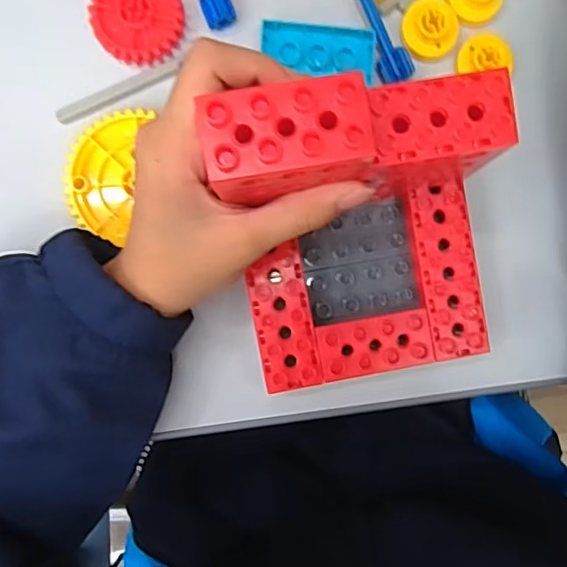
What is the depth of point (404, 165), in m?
0.212
